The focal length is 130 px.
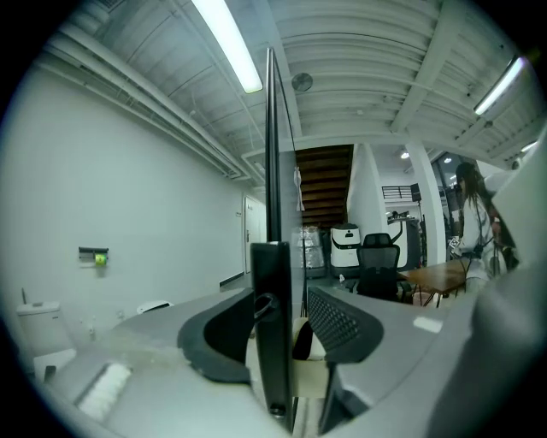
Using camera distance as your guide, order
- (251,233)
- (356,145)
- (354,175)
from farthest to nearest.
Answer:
(251,233), (354,175), (356,145)

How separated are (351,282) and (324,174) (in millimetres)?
2053

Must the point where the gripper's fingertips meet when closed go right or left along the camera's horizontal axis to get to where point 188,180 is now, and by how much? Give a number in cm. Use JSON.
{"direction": "left", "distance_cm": 131.7}

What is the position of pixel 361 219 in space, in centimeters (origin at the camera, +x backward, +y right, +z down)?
(-225.6, 169.6, -1.9)

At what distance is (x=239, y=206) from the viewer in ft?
10.027

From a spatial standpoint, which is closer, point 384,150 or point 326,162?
point 326,162

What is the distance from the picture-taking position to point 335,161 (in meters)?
2.224

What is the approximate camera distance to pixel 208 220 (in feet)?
6.810

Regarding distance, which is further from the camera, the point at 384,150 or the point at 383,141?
the point at 384,150

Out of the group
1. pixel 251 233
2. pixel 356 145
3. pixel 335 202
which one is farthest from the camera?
pixel 251 233

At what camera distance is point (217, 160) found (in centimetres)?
211.3

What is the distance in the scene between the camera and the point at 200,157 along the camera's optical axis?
190.7cm

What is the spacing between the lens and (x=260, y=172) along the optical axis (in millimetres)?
2641

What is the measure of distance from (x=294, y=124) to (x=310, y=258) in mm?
2347

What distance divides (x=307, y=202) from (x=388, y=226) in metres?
1.840

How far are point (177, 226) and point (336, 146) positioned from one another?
2.837 metres

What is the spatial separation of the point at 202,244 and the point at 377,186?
2836mm

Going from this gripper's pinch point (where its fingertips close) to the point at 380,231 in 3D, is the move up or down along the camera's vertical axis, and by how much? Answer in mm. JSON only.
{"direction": "down", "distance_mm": 106}

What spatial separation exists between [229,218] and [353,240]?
250.8 centimetres

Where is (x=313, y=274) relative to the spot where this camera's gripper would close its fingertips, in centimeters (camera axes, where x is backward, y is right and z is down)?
(-223.9, 72.8, 99.2)

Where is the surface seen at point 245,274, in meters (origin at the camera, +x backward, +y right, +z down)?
(-2.935, -0.711, 1.296)

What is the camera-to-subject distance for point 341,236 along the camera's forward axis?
228.7cm

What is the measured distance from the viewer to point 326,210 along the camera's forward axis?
10.514 feet

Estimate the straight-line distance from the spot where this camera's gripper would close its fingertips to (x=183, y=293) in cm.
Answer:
201.1

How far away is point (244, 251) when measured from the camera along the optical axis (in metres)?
3.023

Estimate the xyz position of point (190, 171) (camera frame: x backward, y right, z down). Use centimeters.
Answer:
(-172.2, -131.9, -75.9)

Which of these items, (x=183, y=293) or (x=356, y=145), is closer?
(x=183, y=293)
